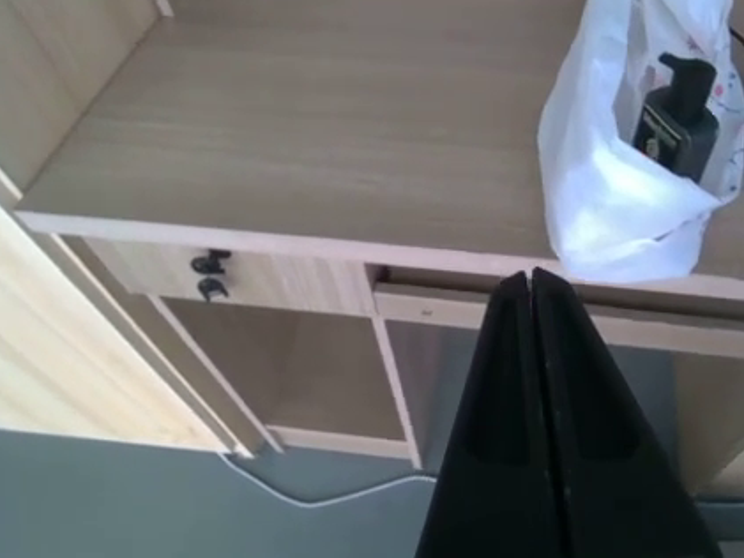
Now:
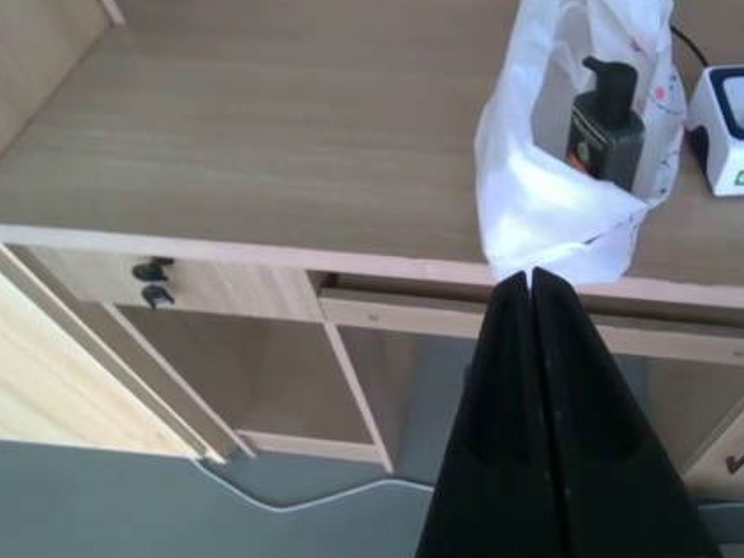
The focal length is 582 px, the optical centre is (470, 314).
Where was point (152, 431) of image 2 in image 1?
[184, 425]
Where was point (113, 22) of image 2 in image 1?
[163, 15]
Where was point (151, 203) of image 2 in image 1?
[212, 196]
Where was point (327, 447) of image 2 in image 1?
[357, 443]
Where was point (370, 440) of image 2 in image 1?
[402, 436]
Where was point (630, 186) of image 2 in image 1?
[699, 183]
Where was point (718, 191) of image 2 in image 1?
out of view
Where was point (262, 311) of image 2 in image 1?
[313, 305]
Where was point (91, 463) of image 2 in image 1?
[117, 457]
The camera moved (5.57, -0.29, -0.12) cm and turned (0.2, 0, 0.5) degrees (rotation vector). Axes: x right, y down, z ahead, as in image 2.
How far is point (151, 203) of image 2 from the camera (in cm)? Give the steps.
Match in image 1: (212, 196)
Lens distortion: small
With the camera's turn undone = (212, 196) rotated by (-0.2, 0, -0.5) degrees = (211, 200)
Disparity in x = 211 − 151 = 60 px
Pixels from centre = 211 − 470 = -259 px
Depth = (focal length × move right − pixels from centre × move ahead) ÷ disparity = (582 × 5.57 − (-259) × (-0.12)) ÷ 60 = (3241.74 − 31.08) ÷ 60 = 3210.66 ÷ 60 = 53.5 cm
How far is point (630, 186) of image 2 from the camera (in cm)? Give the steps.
Match in image 1: (699, 183)
Lens distortion: small
With the camera's turn undone = (699, 183) rotated by (-0.2, 0, -0.5) degrees = (698, 183)
Disparity in x = 698 − 630 = 68 px
Pixels from centre = 698 − 470 = 228 px
Depth = (focal length × move right − pixels from centre × move ahead) ÷ disparity = (582 × 5.57 − 228 × (-0.12)) ÷ 68 = (3241.74 − (-27.36)) ÷ 68 = 3269.1 ÷ 68 = 48.1 cm
